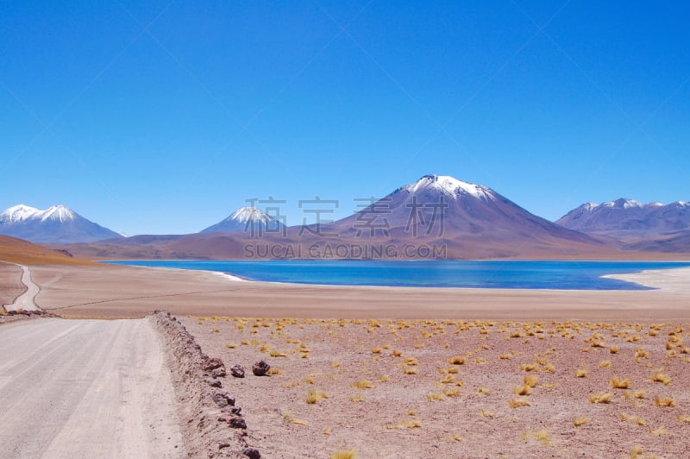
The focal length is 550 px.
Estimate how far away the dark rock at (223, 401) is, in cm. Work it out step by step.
Endpoints: (212, 399), (234, 399)
Real size ~ 31.4 cm
Apparent size = 234 - 212 = 22 px
Depth = focal length * real size / apparent size = 550 * 31.4 / 22 = 785.0 cm
